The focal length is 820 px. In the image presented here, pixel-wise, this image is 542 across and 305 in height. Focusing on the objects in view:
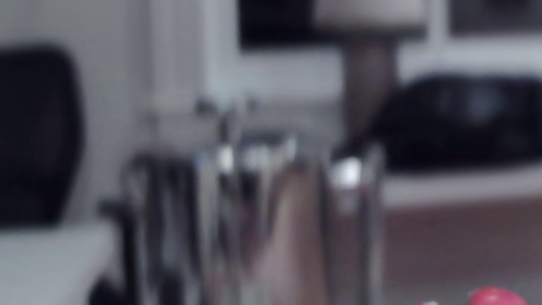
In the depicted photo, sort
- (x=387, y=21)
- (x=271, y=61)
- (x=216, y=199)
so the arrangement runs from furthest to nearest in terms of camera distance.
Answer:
(x=271, y=61) > (x=387, y=21) > (x=216, y=199)

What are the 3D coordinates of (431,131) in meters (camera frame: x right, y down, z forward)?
(0.250, -0.034, 1.262)

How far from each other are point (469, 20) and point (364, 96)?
0.416 metres

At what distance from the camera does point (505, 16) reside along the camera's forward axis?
1.749 metres

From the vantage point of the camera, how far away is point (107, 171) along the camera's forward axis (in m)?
1.675

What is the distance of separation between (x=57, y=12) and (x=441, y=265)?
3.211 ft

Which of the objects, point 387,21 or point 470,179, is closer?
point 470,179

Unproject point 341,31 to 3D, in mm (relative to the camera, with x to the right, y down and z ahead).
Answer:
(127, -222, 1481)

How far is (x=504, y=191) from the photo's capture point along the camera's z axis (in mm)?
1233

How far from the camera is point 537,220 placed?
1715mm

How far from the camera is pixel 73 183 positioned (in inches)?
60.38

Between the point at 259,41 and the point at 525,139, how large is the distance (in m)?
0.657

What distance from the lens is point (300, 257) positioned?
1.327 ft

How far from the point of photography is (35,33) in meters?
1.621

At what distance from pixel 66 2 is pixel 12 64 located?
0.202m

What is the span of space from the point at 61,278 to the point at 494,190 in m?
0.681

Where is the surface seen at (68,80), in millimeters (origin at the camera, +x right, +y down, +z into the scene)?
(-396, -137, 1520)

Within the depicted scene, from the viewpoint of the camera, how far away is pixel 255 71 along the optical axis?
1691mm

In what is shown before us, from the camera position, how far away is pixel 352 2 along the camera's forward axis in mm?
1444

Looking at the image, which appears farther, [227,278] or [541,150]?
[541,150]

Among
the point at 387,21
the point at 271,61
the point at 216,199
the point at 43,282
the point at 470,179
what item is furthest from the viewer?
the point at 271,61

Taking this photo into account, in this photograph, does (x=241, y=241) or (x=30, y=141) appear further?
(x=30, y=141)

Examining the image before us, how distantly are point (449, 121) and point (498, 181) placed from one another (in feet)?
0.401
